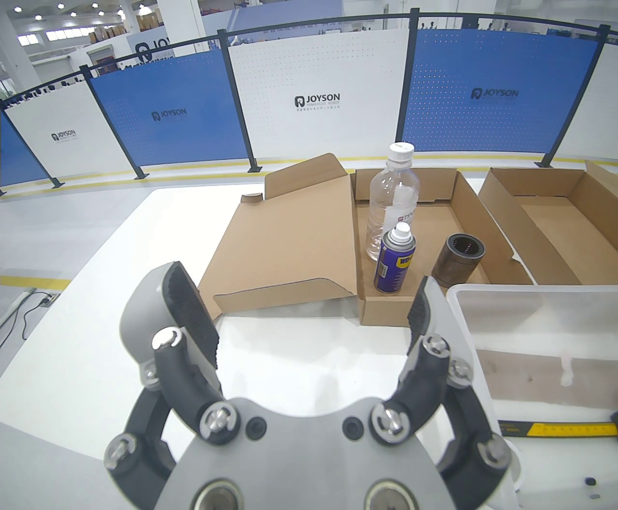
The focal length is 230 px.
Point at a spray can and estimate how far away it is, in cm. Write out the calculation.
Position in the image: (398, 247)
Endpoints: (379, 253), (410, 261)
Apparent size = √((410 − 379)² + (261 − 253)²) = 32 px
Actual size ≈ 4.1 cm
Distance from the camera = focal length × actual size ÷ apparent size = 230 × 4.1 ÷ 32 = 29.5 cm
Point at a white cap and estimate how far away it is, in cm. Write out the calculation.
Position in the image: (400, 151)
Endpoints: (388, 154), (413, 154)
Apparent size = 413 − 388 = 25 px
Actual size ≈ 2.9 cm
Distance from the camera = focal length × actual size ÷ apparent size = 230 × 2.9 ÷ 25 = 26.7 cm
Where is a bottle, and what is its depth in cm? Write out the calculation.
Position in the image: (393, 190)
Endpoints: (369, 199), (416, 203)
Apparent size = √((416 − 369)² + (203 − 199)²) = 47 px
Actual size ≈ 6.2 cm
Distance from the camera = focal length × actual size ÷ apparent size = 230 × 6.2 ÷ 47 = 30.3 cm
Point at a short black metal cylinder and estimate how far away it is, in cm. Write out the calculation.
Position in the image: (462, 245)
Endpoints: (445, 287), (471, 235)
Apparent size = √((471 − 445)² + (287 − 235)²) = 58 px
Actual size ≈ 8.2 cm
Distance from the camera = focal length × actual size ÷ apparent size = 230 × 8.2 ÷ 58 = 32.5 cm
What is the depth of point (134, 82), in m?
2.074
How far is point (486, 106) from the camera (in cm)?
185.9
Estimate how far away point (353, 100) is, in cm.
199.3
